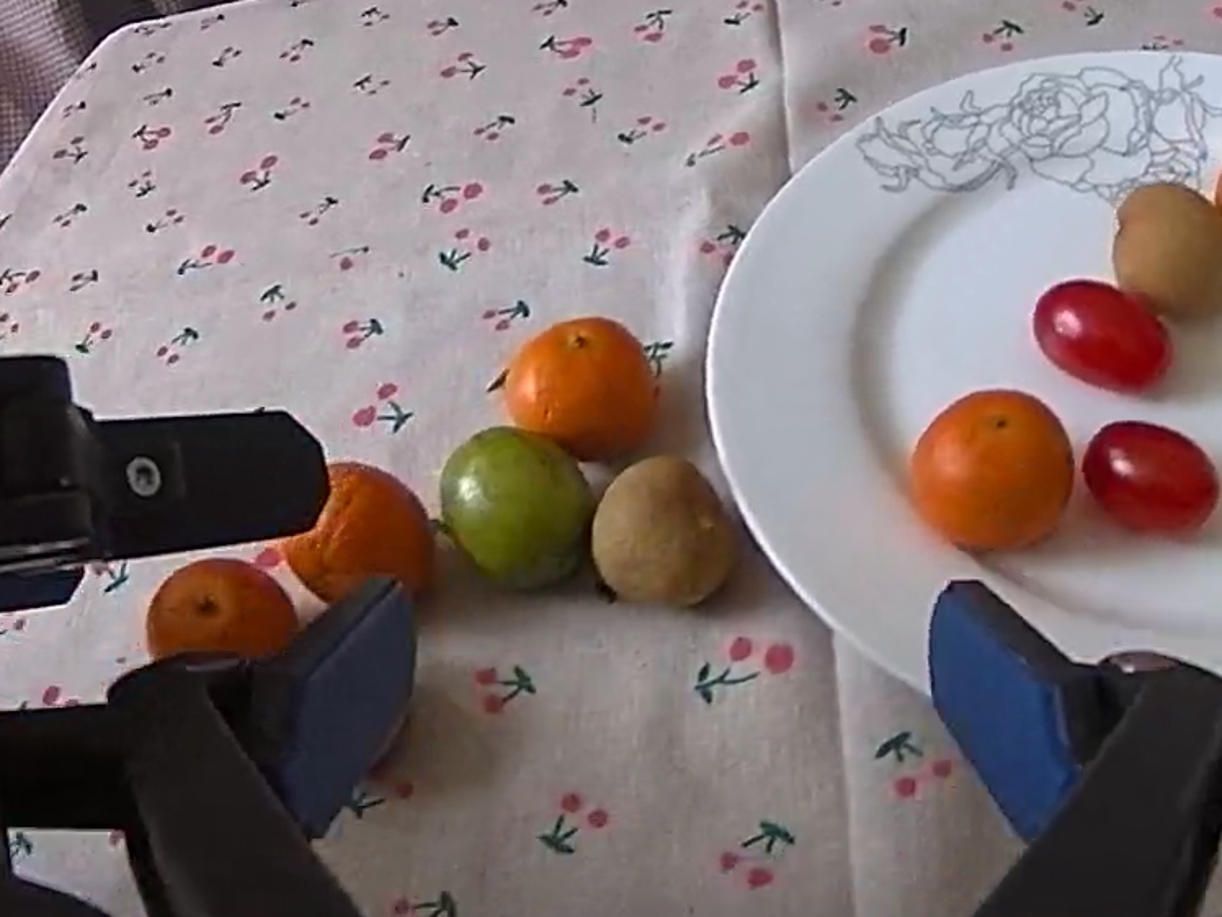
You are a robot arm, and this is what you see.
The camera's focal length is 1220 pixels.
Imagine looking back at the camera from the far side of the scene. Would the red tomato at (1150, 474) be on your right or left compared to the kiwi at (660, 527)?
Left.

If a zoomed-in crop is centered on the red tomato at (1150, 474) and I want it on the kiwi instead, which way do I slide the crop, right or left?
Left.

